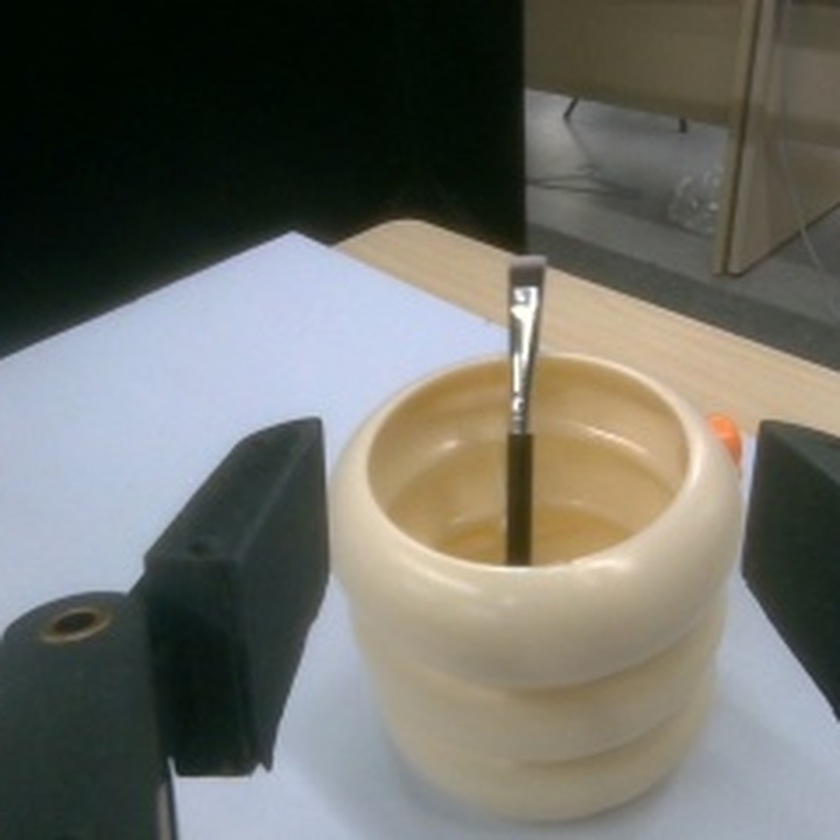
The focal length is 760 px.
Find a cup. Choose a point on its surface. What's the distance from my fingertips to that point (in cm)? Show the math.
Where the fingertips would meet: at (528, 463), depth ~ 11.2 cm
Cup: at (533, 579), depth ~ 15.8 cm
Ahead = object depth - fingertip depth = 15.8 - 11.2 = 4.6 cm
Right of the fingertips ~ 0.5 cm
Down from the fingertips ~ 2.7 cm
Distance = sqrt(ahead**2 + right**2 + down**2) = sqrt(4.6**2 + 0.5**2 + 2.7**2) = 5.4 cm
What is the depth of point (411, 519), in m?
0.218
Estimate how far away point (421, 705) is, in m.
0.191
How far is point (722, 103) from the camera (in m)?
1.600
